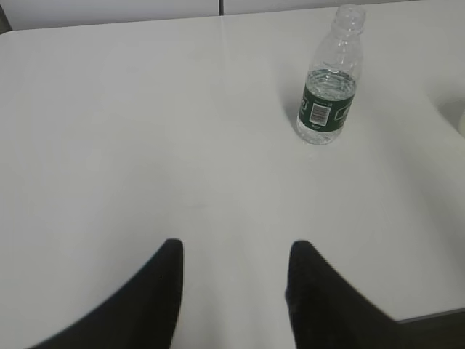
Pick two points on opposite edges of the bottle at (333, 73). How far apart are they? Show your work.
True size ≈ 5.0 cm
Opposite edges: (310, 67), (356, 80)
Size in the image = sqrt((356 - 310)^2 + (80 - 67)^2) = 48 px
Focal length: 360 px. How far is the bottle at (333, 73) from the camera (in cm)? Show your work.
Depth = focal length * true size / size in the image = 360 * 5.0 / 48 = 37.5 cm
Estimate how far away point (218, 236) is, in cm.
37.0
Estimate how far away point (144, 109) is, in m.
0.506
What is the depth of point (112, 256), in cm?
35.9
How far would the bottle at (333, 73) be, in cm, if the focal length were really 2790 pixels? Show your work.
Depth = focal length * true size / size in the image = 2790 * 5.0 / 48 = 290.6 cm
